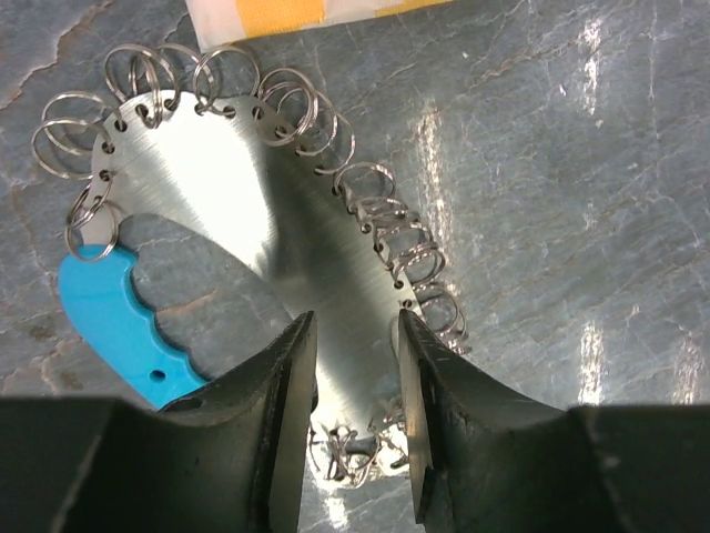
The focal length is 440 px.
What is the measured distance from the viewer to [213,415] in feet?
0.210

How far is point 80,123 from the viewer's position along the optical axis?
0.140 metres

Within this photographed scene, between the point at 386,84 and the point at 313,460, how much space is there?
177 mm

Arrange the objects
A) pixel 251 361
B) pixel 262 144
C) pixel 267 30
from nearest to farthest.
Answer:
pixel 251 361, pixel 267 30, pixel 262 144

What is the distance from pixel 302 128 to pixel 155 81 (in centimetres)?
5.0

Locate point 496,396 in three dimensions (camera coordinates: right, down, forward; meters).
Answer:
(0.025, 0.024, 0.082)

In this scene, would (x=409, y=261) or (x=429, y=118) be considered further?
(x=409, y=261)

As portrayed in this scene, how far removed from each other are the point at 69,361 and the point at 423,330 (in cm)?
14.9

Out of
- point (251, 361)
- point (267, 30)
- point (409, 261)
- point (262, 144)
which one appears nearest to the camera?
point (251, 361)

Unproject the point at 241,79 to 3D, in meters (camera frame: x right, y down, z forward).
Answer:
(-0.041, -0.064, 0.147)

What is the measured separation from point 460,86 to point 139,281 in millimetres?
143

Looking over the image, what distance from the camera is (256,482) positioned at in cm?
6.5

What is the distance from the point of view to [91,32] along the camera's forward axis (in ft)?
0.447

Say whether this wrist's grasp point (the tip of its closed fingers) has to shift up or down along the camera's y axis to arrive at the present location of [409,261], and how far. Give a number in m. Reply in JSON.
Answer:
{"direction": "up", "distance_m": 0.022}

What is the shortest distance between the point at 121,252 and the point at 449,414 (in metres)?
0.142

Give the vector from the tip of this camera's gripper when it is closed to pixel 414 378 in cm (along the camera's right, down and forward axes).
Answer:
(1.4, 0.7, -4.6)

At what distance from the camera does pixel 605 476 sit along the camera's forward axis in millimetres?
30

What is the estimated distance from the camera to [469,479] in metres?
0.054

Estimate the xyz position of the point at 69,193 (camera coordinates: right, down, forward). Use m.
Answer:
(-0.104, -0.027, 0.154)

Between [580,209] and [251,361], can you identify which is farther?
[580,209]

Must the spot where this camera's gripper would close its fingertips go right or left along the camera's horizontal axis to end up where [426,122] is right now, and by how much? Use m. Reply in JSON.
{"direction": "right", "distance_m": 0.026}

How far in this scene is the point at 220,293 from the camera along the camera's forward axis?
0.177 metres

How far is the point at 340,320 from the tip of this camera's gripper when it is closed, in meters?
0.040

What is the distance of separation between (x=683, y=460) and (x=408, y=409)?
88mm

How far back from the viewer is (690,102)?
17.4 cm

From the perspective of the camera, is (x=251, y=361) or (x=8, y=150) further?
(x=8, y=150)

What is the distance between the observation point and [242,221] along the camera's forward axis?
0.166 metres
